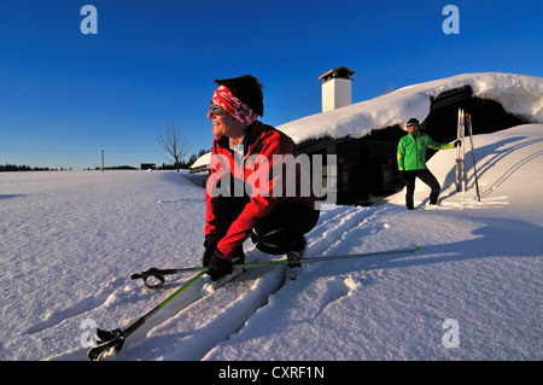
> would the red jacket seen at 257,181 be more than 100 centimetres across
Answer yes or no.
No.
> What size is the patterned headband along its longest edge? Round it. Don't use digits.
Twenty-two centimetres.
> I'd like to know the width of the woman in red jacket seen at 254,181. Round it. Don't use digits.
Forty-five centimetres.
